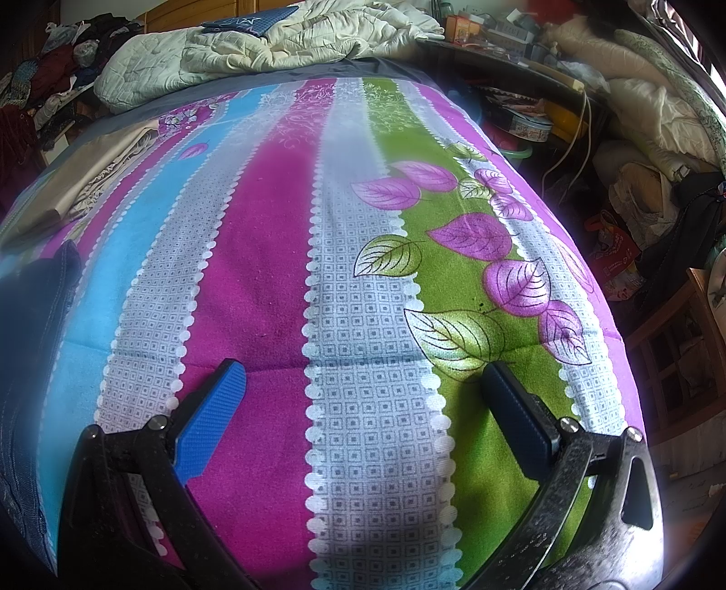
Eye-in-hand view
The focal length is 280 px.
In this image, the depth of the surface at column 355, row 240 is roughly 134 mm.
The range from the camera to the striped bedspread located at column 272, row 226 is 142 mm.
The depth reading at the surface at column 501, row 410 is 77 mm.
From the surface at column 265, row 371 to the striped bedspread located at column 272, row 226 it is 80 mm.
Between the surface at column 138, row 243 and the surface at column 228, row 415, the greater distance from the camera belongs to the surface at column 138, row 243.
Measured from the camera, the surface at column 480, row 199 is 161 mm away.
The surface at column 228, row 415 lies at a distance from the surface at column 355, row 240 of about 96 mm.
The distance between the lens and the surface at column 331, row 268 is 124 mm.
